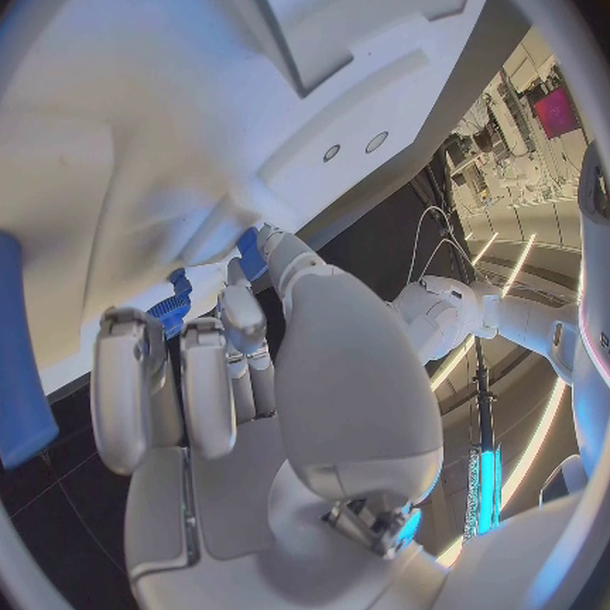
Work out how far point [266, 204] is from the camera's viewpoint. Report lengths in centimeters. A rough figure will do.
13 cm

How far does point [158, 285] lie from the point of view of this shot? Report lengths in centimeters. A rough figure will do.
12 cm

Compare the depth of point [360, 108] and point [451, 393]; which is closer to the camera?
point [360, 108]

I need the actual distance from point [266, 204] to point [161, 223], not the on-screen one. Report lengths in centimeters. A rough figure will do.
7 cm

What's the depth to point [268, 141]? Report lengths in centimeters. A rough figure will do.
8 cm

